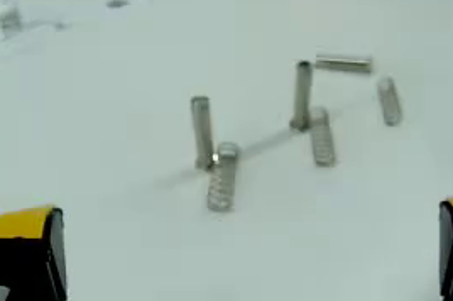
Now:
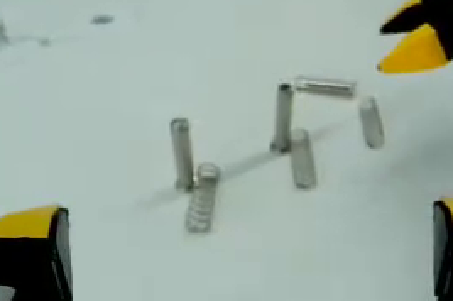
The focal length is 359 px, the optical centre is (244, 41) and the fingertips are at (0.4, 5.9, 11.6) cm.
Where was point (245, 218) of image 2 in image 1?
[266, 197]
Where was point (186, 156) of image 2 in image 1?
[207, 134]
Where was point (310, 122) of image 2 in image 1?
[328, 100]
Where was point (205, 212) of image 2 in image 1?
[226, 191]
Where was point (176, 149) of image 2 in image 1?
[196, 127]
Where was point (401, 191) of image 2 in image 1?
[419, 170]
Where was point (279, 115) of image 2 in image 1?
[298, 93]
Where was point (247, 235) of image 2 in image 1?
[267, 214]
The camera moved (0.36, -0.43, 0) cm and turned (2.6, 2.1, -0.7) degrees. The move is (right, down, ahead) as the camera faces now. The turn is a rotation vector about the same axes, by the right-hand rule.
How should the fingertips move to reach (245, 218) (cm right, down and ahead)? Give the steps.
Same point in image 1: (266, 197)
Lens distortion: too large to triangulate
Depth by eye ≈ 21.3 cm
Right of the camera ≈ 0.1 cm
Down from the camera ≈ 11.6 cm
Offset = (right, down, depth) - fingertips = (0.1, 11.6, 21.3) - (0.4, 5.9, 11.6) = (-0.3, 5.7, 9.7) cm
Between the fingers? no
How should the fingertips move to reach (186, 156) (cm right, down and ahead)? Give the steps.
Same point in image 1: (207, 134)
Lens distortion: small
With the camera's turn undone = (207, 134) rotated by (-2.6, -2.1, 0.7) degrees = (192, 152)
Shift in x = 192 - 186 = 6 px, too small to triangulate
Depth by eye ≈ 21.8 cm
Right of the camera ≈ -3.7 cm
Down from the camera ≈ 7.3 cm
Offset = (right, down, depth) - fingertips = (-3.7, 7.3, 21.8) - (0.4, 5.9, 11.6) = (-4.1, 1.4, 10.2) cm
Between the fingers? no
